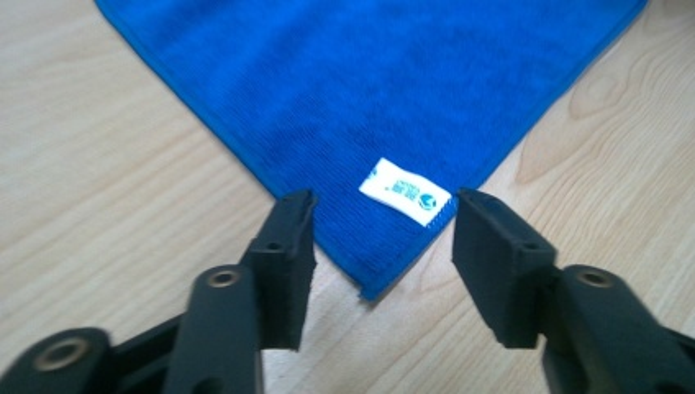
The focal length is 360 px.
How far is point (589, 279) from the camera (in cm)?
6.6
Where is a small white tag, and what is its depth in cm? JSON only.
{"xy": [394, 186], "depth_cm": 15.9}
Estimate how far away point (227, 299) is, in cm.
6.3
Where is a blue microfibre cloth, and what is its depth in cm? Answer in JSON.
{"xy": [328, 86], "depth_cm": 19.3}
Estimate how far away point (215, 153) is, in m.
0.174
